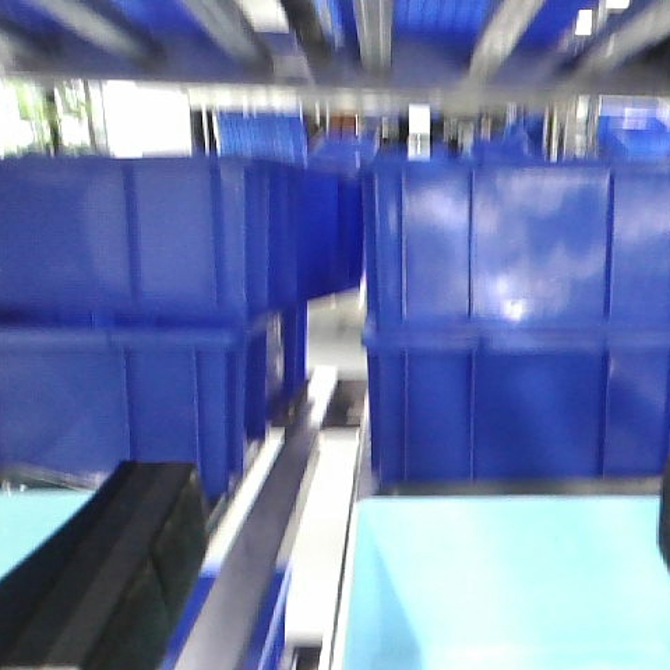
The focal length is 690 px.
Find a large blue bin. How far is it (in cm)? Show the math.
Position in the image: (581, 243)
Endpoints: (544, 164), (545, 325)
Size in pixels = √((545 − 544)² + (325 − 164)²) = 161 px
Real size ≈ 15.6 cm
Distance from the camera = focal length × real size / size in pixels = 690 × 15.6 / 161 = 66.9 cm
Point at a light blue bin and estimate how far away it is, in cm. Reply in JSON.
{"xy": [469, 582], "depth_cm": 43.3}
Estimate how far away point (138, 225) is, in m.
0.68
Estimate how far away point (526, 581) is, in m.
0.43
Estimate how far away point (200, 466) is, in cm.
67.3
